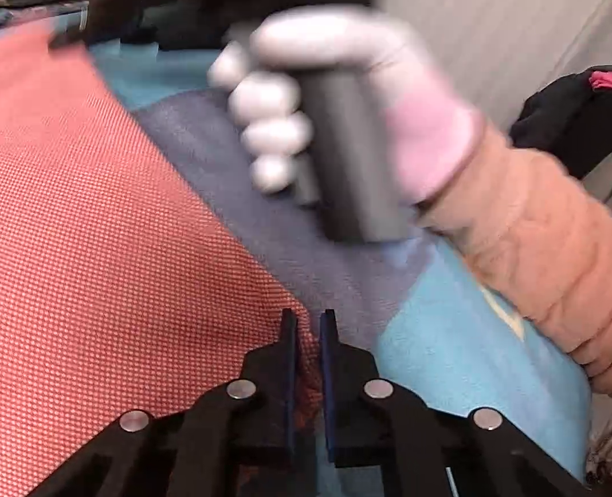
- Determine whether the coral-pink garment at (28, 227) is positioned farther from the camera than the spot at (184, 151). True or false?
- false
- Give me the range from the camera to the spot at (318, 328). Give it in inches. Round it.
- 5 in
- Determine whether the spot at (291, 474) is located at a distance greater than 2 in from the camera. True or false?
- true
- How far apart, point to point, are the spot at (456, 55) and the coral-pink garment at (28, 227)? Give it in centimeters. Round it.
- 112 cm
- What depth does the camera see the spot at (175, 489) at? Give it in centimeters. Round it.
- 5 cm
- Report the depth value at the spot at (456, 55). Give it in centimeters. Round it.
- 88 cm
